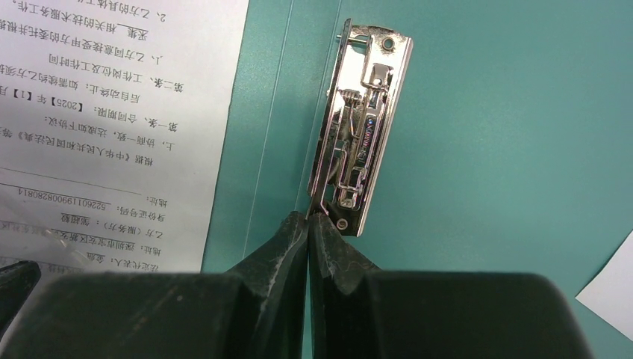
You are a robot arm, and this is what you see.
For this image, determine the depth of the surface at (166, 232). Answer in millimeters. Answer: Close to 155mm.
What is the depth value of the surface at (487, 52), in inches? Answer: It's 6in away.
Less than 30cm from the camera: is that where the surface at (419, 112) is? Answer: yes
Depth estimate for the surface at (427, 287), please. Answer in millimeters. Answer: The camera is 33mm from the surface at (427, 287).
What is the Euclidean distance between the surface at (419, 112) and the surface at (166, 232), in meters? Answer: roughly 0.13m
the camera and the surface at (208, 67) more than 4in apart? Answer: yes
